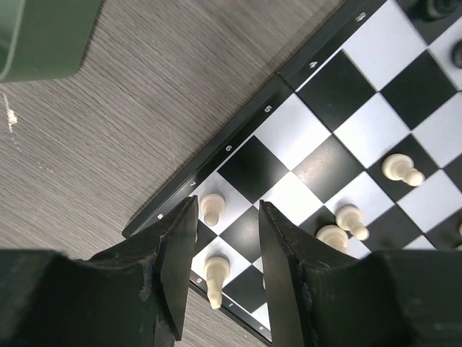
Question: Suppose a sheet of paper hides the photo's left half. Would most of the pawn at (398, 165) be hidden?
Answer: no

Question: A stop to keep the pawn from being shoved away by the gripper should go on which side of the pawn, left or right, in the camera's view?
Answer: right

